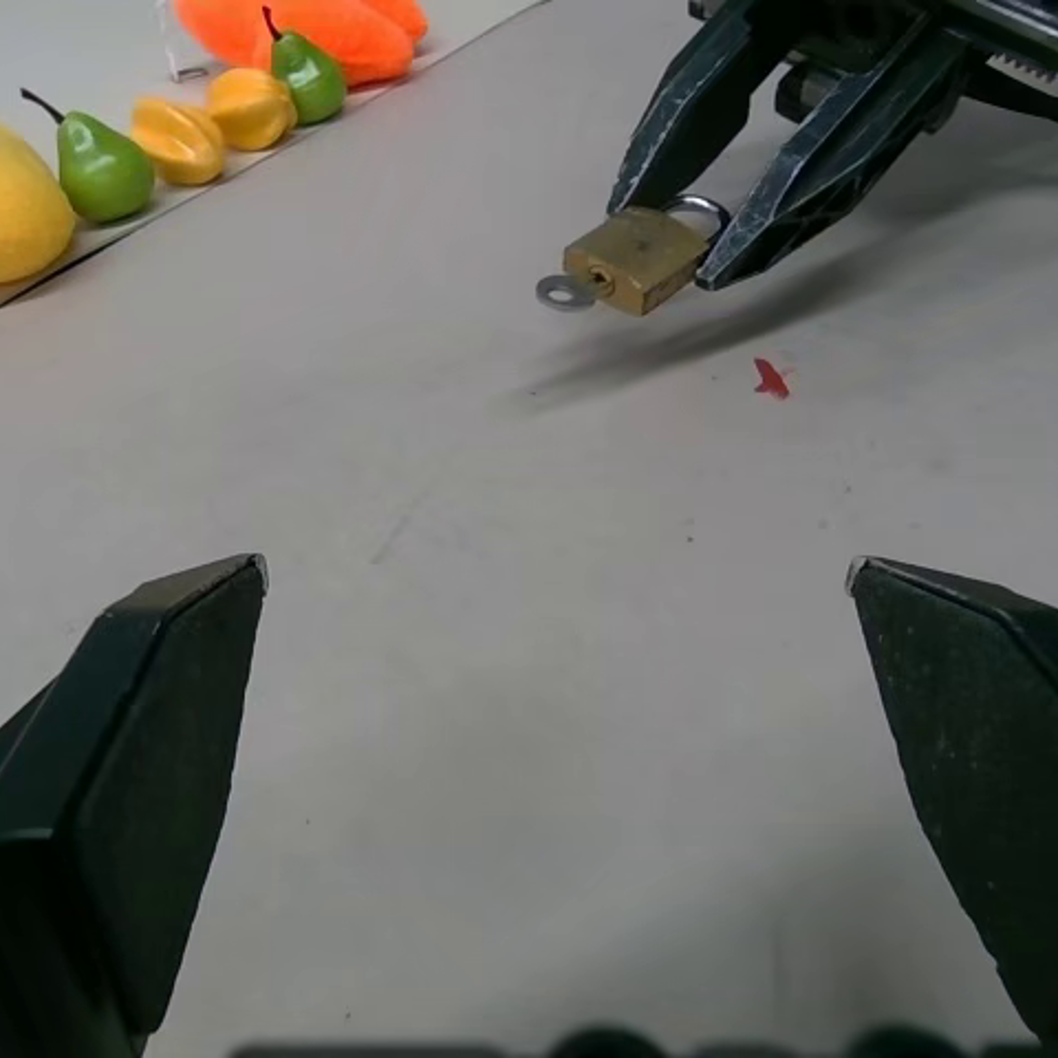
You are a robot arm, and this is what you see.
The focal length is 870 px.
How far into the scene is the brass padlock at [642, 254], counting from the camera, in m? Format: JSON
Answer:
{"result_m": 0.183}
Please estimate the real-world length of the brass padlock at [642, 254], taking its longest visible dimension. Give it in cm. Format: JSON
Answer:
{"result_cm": 4.2}
